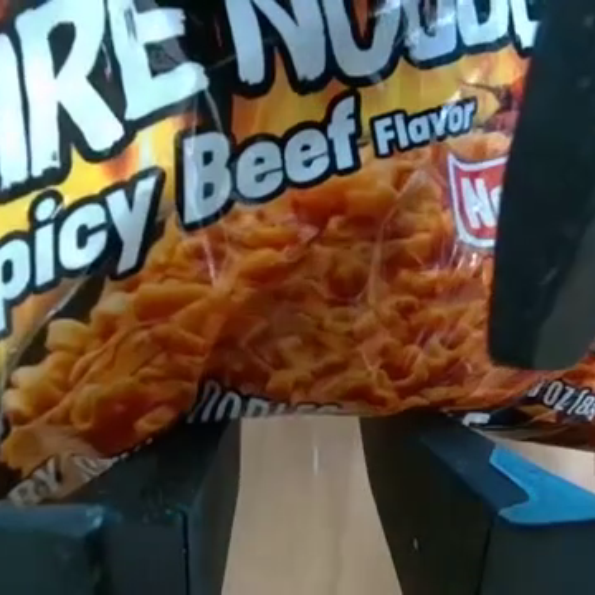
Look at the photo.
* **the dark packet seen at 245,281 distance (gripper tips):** 4.6 centimetres
